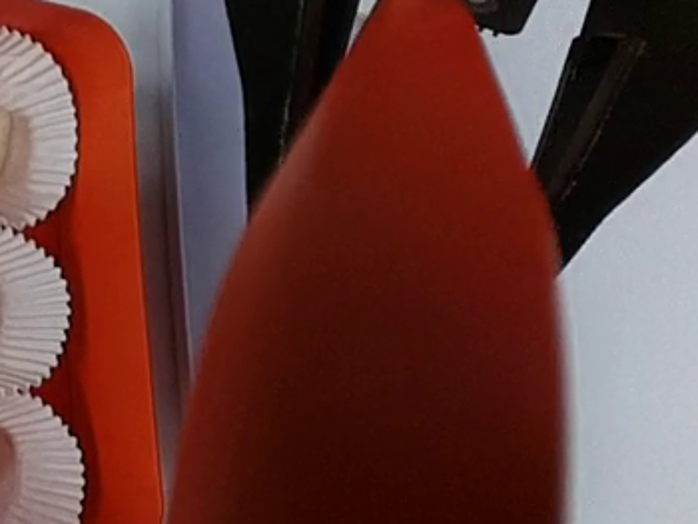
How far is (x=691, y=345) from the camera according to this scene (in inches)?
19.62

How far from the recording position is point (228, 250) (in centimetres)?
31.9

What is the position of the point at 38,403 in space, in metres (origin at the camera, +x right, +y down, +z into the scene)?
(-0.103, 0.048, 0.210)

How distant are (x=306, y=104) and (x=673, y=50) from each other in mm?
56

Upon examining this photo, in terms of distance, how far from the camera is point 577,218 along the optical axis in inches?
4.17

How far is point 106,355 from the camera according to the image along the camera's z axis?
22.6cm

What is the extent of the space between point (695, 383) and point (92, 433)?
457 millimetres

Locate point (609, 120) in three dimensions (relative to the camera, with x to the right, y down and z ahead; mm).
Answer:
(39, -21, 95)

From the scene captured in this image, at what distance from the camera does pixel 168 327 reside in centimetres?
28.8

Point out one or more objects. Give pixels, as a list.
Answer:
- blurred lid (373,421)

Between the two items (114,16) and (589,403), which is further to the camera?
(589,403)

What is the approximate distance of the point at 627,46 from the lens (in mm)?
90

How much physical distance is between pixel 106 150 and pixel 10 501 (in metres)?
0.130

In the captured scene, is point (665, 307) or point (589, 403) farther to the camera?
point (589, 403)

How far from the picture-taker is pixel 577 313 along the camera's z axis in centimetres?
55.4

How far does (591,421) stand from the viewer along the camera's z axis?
21.76 inches

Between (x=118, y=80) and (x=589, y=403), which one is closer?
(x=118, y=80)

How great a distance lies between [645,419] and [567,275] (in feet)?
0.453
